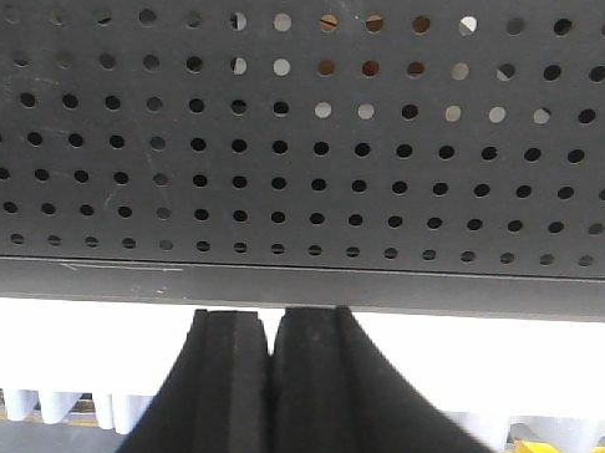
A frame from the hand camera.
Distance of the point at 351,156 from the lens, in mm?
236
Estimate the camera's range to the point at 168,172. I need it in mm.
240
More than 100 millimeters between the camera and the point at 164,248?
yes
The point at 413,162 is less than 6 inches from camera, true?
no
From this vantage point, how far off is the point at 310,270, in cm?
26.5
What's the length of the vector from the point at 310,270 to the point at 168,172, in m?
0.073
